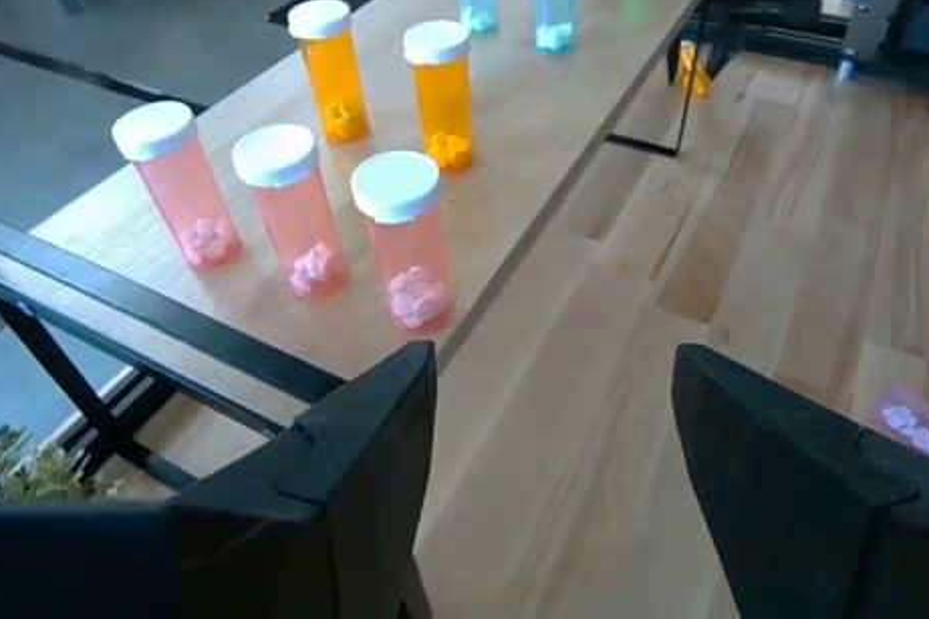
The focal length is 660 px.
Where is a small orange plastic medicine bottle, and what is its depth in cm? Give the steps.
Position in the image: (323, 15)
Opposite edges: (316, 1), (339, 143)
Size in pixels = sqrt((339 - 316)**2 + (143 - 1)**2) = 144 px
Physical size ~ 6.6 cm
Depth = focal length * physical size / size in pixels = 660 * 6.6 / 144 = 30.2 cm
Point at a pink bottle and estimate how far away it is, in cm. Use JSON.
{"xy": [277, 154], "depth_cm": 20.7}
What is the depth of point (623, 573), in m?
0.31
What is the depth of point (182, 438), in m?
0.37
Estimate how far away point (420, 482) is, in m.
0.09
